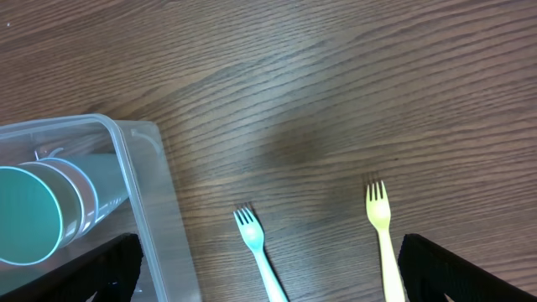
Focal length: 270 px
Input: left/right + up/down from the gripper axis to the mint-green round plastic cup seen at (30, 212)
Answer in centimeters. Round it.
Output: left: 18 cm and down: 6 cm
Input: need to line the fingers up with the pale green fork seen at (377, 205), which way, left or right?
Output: right
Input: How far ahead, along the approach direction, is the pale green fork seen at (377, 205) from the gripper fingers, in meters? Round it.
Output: approximately 0.18 m
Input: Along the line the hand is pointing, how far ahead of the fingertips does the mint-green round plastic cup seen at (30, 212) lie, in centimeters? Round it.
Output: approximately 10 cm
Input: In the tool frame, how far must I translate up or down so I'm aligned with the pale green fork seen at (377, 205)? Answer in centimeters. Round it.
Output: down: 11 cm
